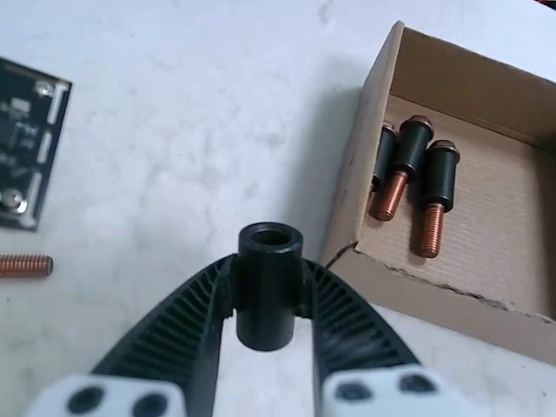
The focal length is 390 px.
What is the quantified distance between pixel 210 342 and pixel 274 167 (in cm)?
14.0

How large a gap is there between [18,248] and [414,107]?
0.24 m

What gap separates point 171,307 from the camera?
102 millimetres

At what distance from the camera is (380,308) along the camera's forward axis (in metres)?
0.19

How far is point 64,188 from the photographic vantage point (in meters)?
0.19

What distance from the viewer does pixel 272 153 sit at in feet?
0.74

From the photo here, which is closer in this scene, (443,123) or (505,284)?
(505,284)

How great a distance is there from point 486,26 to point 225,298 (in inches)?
13.17

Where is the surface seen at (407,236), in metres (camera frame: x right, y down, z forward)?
(0.066, 0.015, 0.214)

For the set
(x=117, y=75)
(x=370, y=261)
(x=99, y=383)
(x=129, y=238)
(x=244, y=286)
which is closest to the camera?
(x=99, y=383)

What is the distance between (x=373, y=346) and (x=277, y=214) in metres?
0.13

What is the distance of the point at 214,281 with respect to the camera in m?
0.11

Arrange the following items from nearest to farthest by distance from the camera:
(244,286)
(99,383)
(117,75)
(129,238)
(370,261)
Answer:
(99,383)
(244,286)
(370,261)
(129,238)
(117,75)

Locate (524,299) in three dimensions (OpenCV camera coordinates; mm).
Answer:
(126, 48, 209)

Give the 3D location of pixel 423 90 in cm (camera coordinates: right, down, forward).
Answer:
(8.8, -7.6, 25.4)

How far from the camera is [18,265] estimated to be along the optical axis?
0.544 ft

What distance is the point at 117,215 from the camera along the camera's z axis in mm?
192

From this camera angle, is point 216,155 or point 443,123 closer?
point 216,155

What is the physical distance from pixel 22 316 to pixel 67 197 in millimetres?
58

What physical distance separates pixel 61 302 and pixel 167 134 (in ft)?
0.33

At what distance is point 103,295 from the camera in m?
0.17

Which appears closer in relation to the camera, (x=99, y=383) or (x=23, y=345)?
(x=99, y=383)

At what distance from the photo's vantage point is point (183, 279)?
183mm
